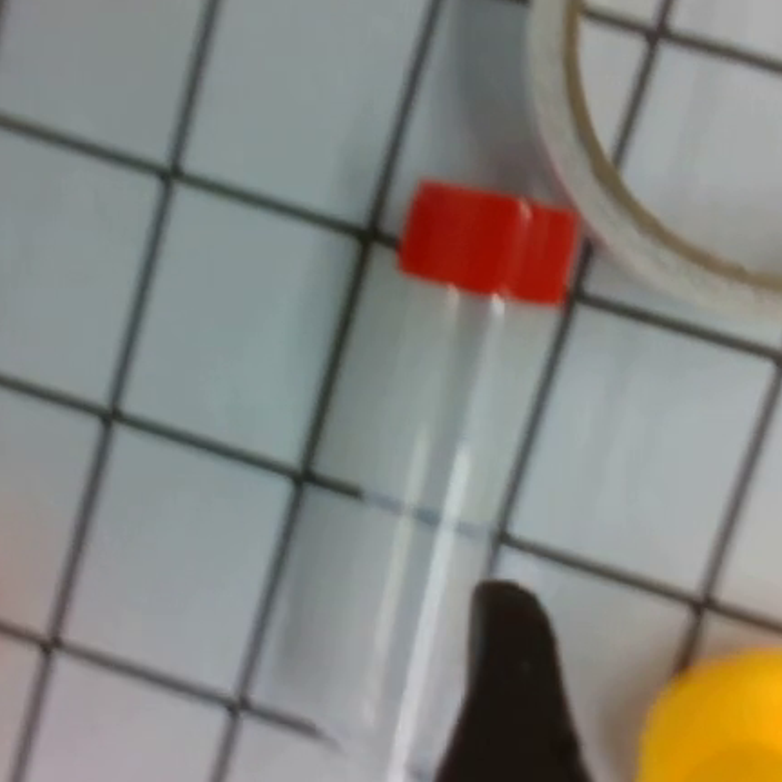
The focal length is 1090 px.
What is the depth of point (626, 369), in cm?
20.3
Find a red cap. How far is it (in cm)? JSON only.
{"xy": [478, 242], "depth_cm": 17.7}
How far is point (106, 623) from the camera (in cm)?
21.8
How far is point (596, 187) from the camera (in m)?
0.183
